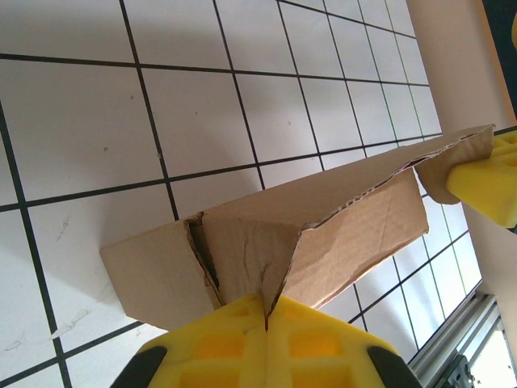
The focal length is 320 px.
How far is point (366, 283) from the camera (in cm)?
40.4
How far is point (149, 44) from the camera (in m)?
0.277
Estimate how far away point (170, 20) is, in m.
0.294
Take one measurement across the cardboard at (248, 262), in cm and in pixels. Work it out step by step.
Actual span ≈ 22.3 cm
Opposite edges: (122, 303), (453, 196)
Span in the image = √((453 - 122)² + (303 - 196)²) = 348 px
